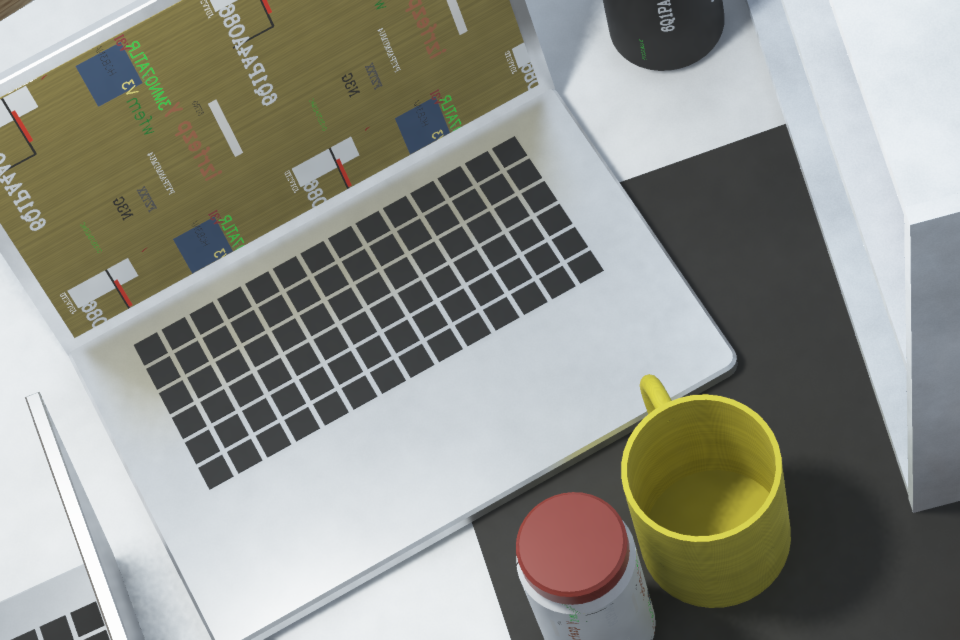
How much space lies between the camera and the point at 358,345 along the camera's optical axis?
139.6 centimetres

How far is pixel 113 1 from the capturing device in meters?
1.562

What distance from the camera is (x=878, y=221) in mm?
1204

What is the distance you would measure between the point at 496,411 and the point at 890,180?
0.278 metres

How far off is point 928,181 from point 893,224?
171 millimetres

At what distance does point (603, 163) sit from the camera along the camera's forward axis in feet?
4.680

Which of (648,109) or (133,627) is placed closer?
(133,627)

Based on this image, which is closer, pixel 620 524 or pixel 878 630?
pixel 620 524

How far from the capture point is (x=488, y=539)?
4.392 ft

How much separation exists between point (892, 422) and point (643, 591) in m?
0.187

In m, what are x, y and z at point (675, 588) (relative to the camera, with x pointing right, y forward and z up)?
(0.106, 1.289, -0.146)

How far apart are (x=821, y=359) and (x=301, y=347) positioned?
304 millimetres

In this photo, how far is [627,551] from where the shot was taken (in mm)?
1192

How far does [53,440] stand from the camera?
46.59 inches

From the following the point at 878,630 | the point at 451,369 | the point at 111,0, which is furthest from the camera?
the point at 111,0

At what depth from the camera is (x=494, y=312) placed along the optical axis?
1390mm

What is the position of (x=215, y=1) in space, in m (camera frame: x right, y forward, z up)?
(-0.145, 1.301, 0.175)
